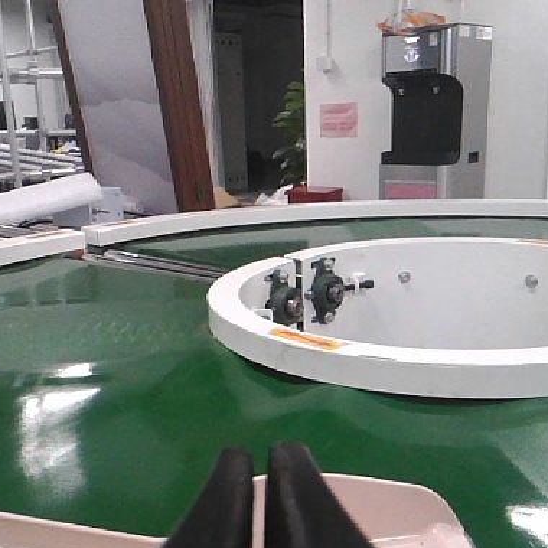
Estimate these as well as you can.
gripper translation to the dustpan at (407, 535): 95 mm to the right; 210 mm down; 245 mm forward
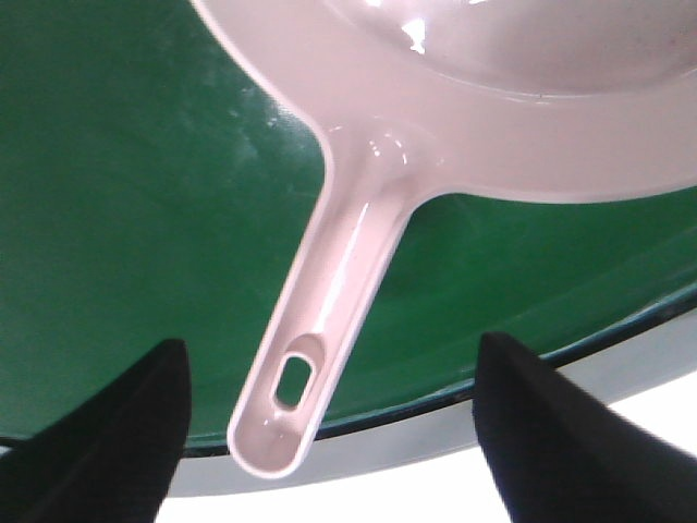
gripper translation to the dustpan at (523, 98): 69 mm to the right; 47 mm up; 94 mm forward
